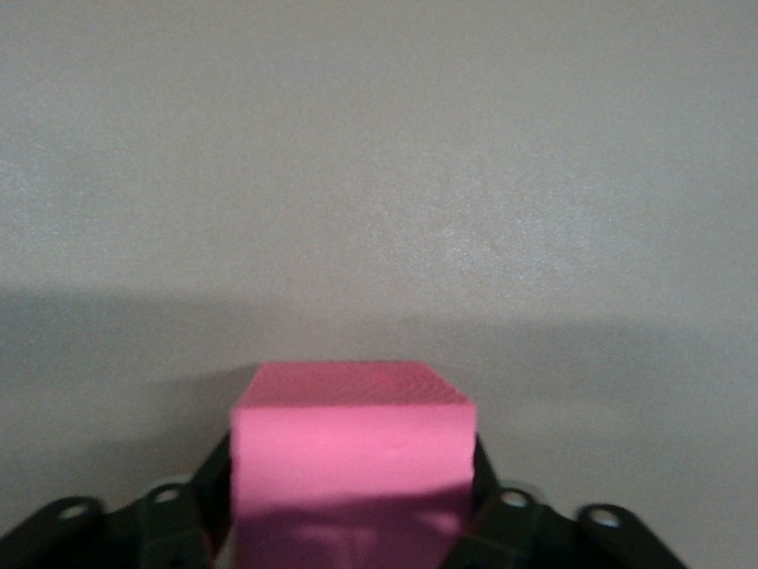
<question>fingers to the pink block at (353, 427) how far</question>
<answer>My estimate: 58 mm.</answer>
